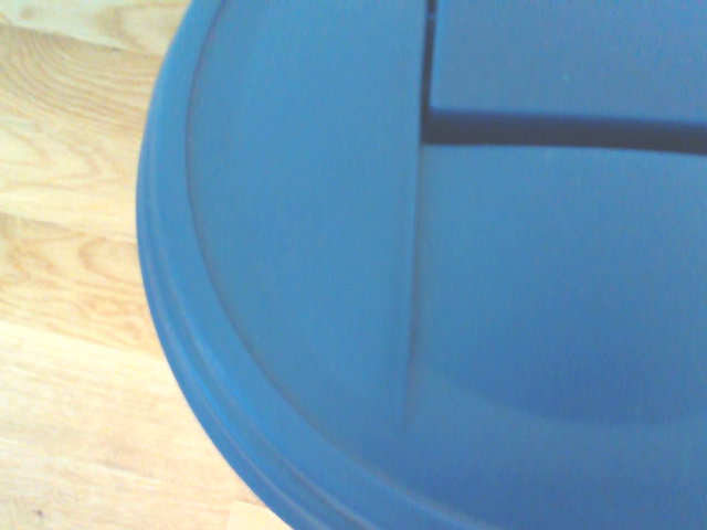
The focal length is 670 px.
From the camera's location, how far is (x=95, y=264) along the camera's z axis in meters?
0.323

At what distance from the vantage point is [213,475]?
0.296 m

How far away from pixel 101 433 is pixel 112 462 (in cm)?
1.4

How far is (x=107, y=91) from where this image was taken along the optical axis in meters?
0.349

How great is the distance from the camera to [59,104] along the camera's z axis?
346 mm

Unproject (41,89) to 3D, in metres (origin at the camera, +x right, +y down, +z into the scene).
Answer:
(-0.162, -0.087, 0.348)

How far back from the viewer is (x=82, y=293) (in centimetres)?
32.0

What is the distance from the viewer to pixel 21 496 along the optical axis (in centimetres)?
29.5

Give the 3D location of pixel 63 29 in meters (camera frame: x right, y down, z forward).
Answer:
(-0.155, -0.122, 0.359)

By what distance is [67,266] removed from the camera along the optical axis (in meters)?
0.324

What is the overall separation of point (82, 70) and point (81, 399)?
170mm

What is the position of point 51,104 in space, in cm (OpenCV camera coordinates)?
(-15.5, -7.9, 34.6)

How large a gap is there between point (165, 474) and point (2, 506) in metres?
0.072

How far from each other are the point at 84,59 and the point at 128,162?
0.065 metres

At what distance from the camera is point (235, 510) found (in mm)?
292

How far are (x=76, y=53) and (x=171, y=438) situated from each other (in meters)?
0.206

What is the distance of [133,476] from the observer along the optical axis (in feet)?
0.974
